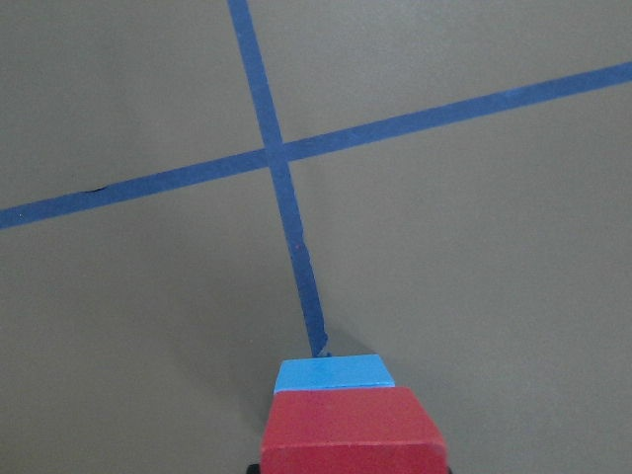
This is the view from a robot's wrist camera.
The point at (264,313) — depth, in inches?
9.3 in.
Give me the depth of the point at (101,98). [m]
0.237 m.
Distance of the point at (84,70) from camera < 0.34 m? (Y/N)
Y.
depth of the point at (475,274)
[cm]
23.5 cm.
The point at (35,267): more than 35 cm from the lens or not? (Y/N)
N.
